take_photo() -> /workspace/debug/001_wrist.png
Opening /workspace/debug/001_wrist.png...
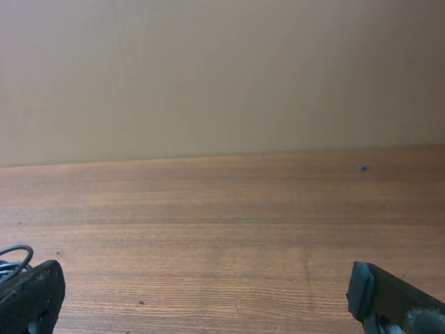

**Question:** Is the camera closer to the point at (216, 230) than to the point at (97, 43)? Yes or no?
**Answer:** Yes

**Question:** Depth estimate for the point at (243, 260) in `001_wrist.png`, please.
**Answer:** 35.8 centimeters

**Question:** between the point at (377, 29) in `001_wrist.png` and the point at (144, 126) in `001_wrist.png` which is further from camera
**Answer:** The point at (144, 126) in `001_wrist.png`

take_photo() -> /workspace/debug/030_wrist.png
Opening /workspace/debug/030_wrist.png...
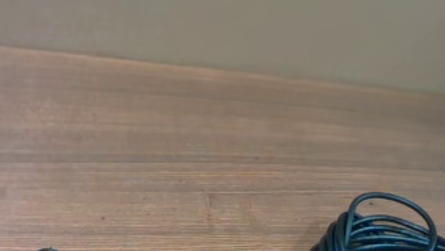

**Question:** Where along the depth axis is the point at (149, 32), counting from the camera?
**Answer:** 60.7 centimeters

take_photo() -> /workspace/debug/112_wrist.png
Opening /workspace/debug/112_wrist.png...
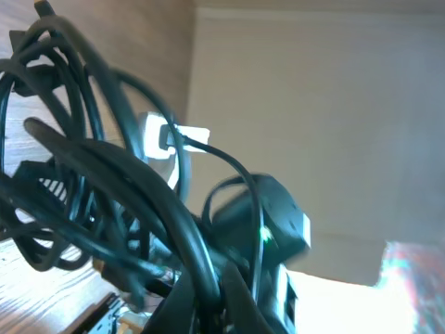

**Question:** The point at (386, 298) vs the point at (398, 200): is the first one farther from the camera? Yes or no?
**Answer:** Yes

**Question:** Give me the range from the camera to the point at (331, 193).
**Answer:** 90.2 centimeters

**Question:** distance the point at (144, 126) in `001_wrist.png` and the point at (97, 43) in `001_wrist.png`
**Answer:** 17.8 centimeters

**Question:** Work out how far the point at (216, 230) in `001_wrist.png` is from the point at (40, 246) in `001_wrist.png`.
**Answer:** 24.6 centimeters

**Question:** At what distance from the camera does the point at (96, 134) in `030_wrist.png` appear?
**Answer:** 45.0 centimeters

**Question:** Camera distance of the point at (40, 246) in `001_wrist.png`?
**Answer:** 40.6 centimeters

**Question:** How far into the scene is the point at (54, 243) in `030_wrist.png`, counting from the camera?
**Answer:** 32.4 centimeters

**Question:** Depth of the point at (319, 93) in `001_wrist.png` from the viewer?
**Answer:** 57.8 centimeters

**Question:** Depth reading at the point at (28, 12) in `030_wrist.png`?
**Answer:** 57.7 centimeters

